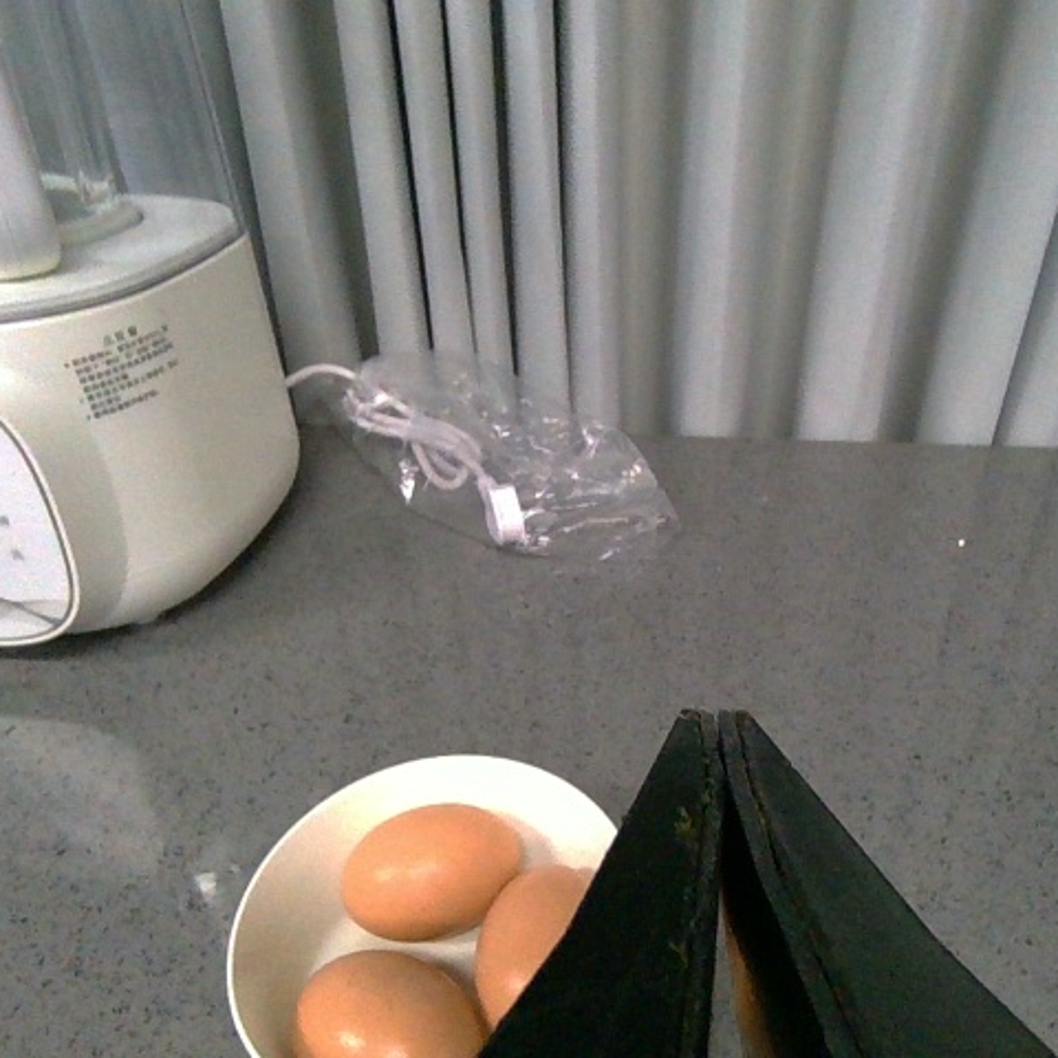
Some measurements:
Query: Let me know the depth of the egg at column 428, row 871. (Unit: cm)
Result: About 27.4 centimeters
Query: How wide is the egg at column 428, row 871, for grasping purposes (cm)?
Result: About 5.6 centimeters
Query: depth from camera for the bowl
(Unit: cm)
Result: About 27.0 centimeters
